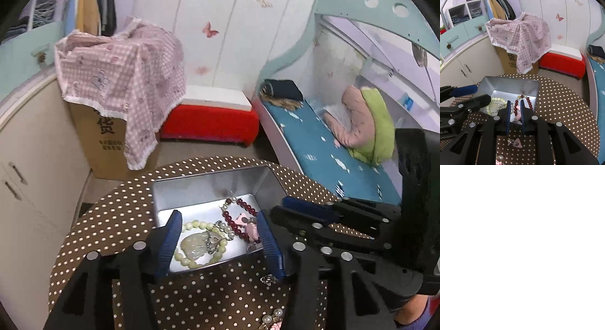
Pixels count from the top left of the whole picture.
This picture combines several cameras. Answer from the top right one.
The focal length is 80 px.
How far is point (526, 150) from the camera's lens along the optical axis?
121mm

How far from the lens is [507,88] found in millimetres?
210

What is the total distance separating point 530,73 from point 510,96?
34.67 inches

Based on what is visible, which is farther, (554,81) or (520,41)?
(520,41)

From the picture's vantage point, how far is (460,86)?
62.8 cm

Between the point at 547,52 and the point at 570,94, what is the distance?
1.007 m

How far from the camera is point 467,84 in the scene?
709mm

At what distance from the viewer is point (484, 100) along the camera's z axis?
102 millimetres

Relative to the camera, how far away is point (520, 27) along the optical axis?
0.560 meters

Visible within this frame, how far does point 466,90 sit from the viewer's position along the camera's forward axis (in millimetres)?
124

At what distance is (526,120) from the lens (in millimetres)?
75

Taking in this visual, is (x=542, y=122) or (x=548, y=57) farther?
(x=548, y=57)

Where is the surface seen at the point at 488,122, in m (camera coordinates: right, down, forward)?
(-0.032, 0.039, 0.064)

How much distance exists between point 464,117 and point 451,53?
0.865 metres

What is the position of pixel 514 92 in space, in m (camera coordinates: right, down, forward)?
(-0.021, 0.029, 0.218)

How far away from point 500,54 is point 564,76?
1040 mm

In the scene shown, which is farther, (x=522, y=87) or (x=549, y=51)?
(x=549, y=51)
